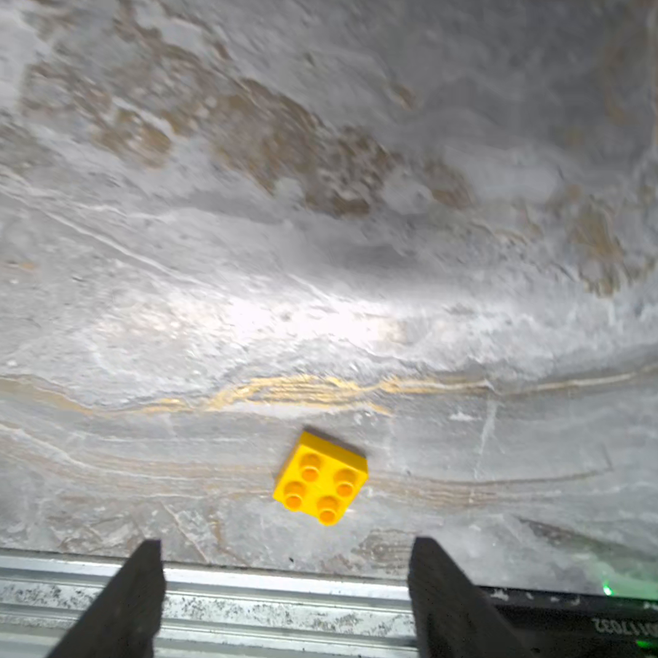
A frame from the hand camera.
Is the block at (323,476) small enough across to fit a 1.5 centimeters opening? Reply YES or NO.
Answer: NO
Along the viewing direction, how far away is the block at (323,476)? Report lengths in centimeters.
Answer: 17.6 centimeters
